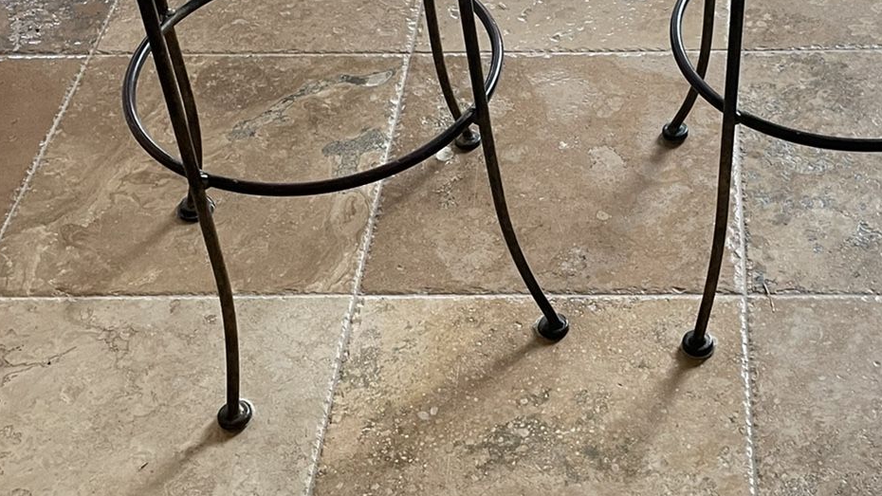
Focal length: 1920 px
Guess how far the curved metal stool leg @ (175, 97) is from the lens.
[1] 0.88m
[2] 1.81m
2
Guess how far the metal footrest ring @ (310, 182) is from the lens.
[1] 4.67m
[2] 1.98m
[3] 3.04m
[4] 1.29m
2
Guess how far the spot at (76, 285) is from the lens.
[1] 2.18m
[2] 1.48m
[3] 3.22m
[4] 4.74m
1
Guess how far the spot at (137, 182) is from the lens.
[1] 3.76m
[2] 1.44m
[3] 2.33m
3
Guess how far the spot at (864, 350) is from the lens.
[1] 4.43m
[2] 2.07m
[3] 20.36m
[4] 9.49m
2
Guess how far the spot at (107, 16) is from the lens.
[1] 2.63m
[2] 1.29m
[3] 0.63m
1
